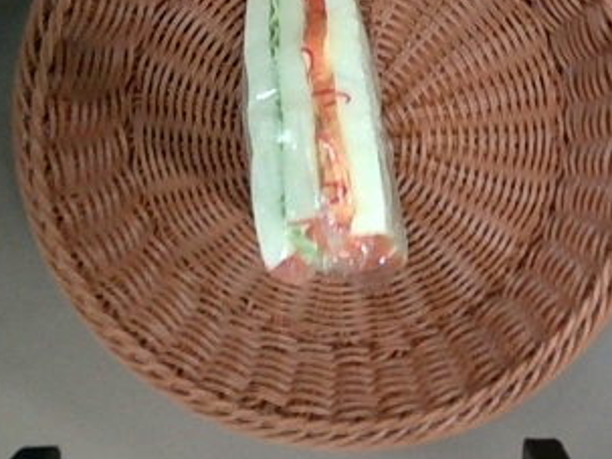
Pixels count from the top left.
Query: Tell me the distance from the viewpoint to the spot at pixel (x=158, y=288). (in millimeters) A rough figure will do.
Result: 412 mm.
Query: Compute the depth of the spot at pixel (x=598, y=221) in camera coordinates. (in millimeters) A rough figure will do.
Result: 354 mm.
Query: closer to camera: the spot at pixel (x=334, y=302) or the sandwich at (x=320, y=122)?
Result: The sandwich at (x=320, y=122).
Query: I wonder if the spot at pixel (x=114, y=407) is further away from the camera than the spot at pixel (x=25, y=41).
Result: Yes.
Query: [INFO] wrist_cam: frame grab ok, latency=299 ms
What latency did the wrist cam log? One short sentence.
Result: The logged latency was 299 ms.
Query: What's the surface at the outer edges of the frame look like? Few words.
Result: Plain grey surface
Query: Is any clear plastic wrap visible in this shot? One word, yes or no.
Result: Yes
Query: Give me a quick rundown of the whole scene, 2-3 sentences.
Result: A wrapped sandwich with white bread and green and orange-red fillings lies in a round brown wicker basket. The basket sits on a plain grey surface and fills most of the view. Two dark gripper tips show at the bottom corners.
